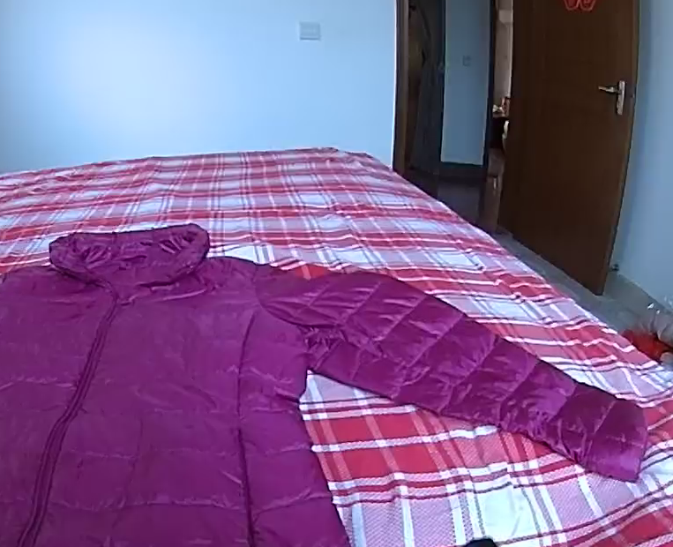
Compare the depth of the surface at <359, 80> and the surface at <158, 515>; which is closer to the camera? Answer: the surface at <158, 515>
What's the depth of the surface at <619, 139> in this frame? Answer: about 2.10 m
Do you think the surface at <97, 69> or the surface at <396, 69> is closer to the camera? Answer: the surface at <97, 69>
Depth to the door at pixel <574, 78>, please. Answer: about 2.33 m
